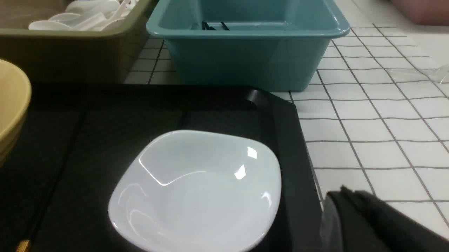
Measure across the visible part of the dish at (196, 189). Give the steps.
True size ≈ 13.6 cm
Opposite edges: (113, 190), (281, 190)
Size in the image = 281 − 113 = 168 px
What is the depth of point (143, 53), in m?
0.525
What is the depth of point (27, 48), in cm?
36.9
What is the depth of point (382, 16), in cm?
64.9
